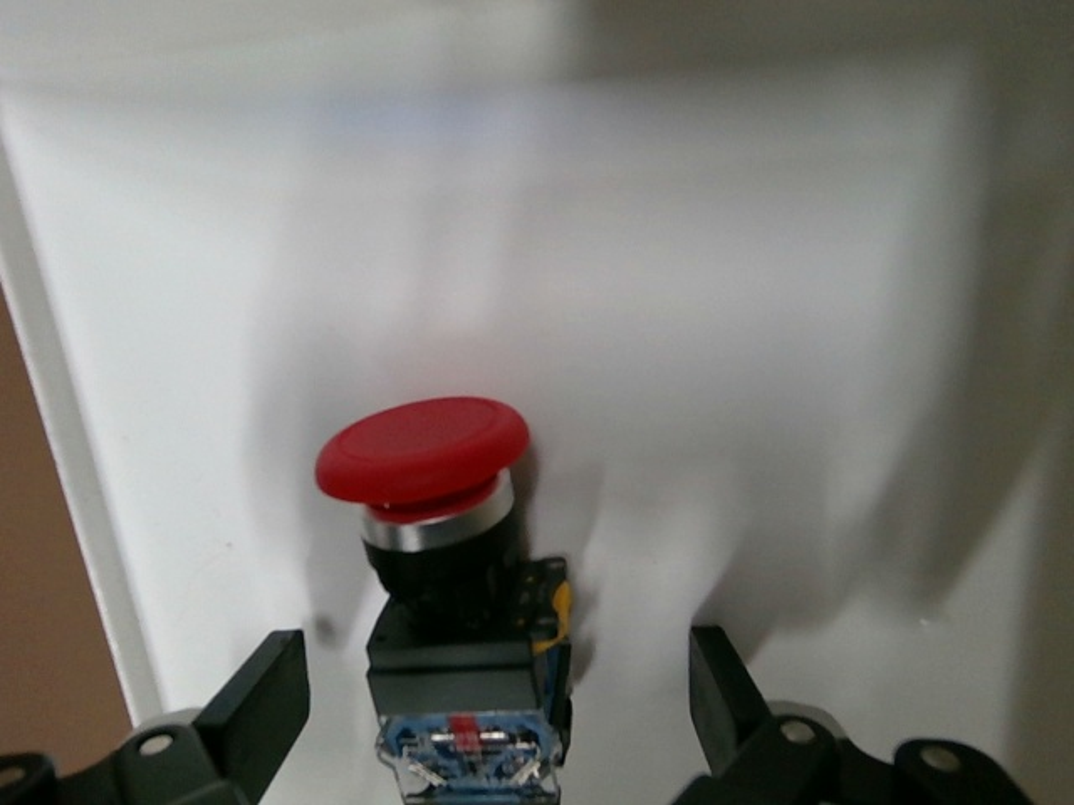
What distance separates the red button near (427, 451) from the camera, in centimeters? ~11.3 cm.
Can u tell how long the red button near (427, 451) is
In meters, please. ~0.039 m.
